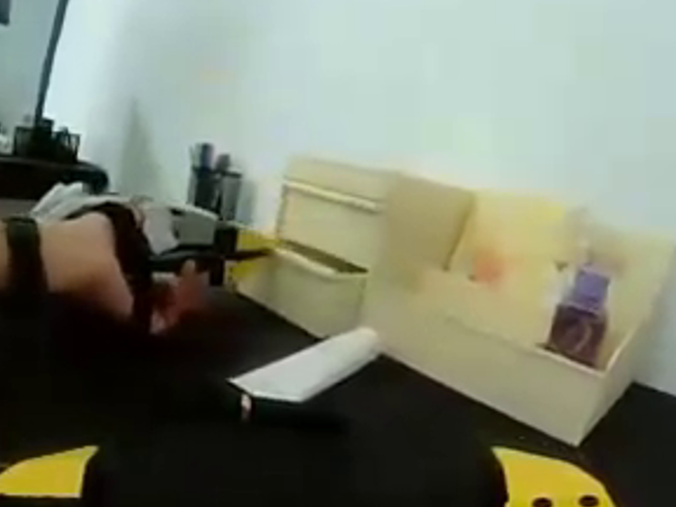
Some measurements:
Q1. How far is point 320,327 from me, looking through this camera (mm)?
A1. 423 millimeters

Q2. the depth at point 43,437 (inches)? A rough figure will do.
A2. 7 inches

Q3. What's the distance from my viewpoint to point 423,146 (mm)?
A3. 624 millimeters

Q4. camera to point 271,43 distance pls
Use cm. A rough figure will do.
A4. 84 centimeters

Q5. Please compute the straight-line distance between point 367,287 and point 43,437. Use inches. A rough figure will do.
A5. 11 inches

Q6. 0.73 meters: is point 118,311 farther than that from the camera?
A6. no

